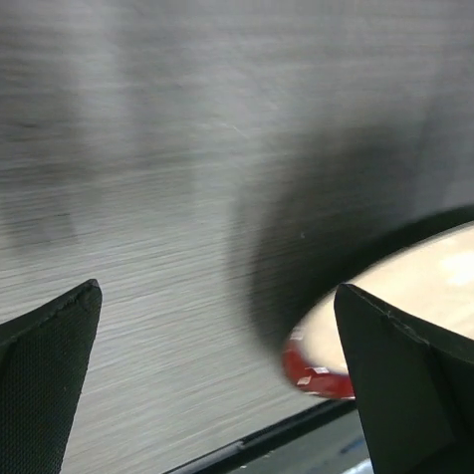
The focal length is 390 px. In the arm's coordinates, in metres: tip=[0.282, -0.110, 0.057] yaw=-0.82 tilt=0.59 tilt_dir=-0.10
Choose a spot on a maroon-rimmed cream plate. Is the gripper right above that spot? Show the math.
Maroon-rimmed cream plate: at (460, 279)
Where the gripper would land: (176, 236)
Gap right in the picture ≈ 0.168 m
Gap up in the picture ≈ -0.049 m
Picture right, in the arm's axes = (cos(yaw), sin(yaw)) = (cos(-0.82), sin(-0.82)) = (0.682, -0.731)
Picture up, in the arm's axes = (-sin(yaw), cos(yaw)) = (0.731, 0.682)
Move = gap right × picture right + gap up × picture up = 0.168 × (0.682, -0.731) + (-0.049) × (0.731, 0.682) = (0.079, -0.156) m
Target = tip + move = (0.282, -0.110) + (0.079, -0.156) = (0.361, -0.266) m
Length of the move = √(0.079² + (-0.156)²) = 0.175 m
Lined up (within 0.02 m)? 0.175 ≥ 0.02, so no
